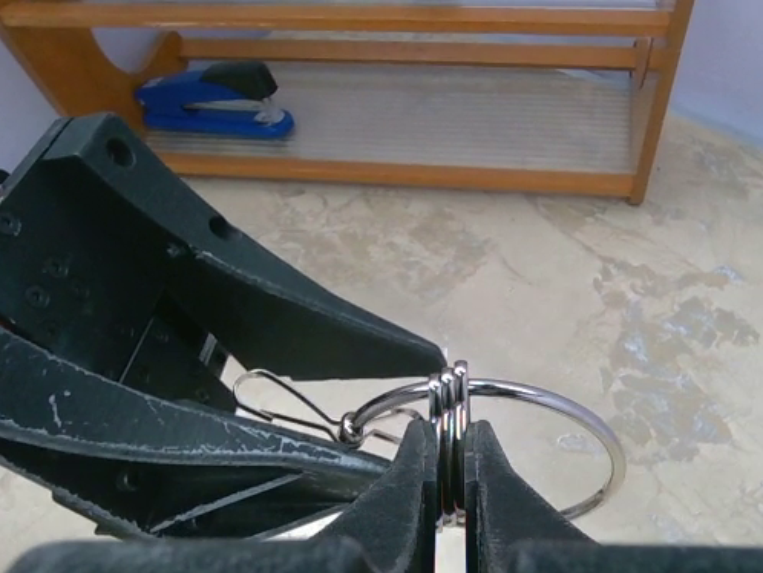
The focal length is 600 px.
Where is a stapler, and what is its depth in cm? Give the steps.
Location: (227, 97)
Endpoints: (215, 65), (215, 134)
Span in pixels = 134 - 65 = 69 px
Real span ~ 6.3 cm
Depth = focal length * real span / span in pixels = 600 * 6.3 / 69 = 54.8 cm
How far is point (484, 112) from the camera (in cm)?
57.1
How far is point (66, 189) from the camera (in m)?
0.156
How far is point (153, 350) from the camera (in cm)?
18.3
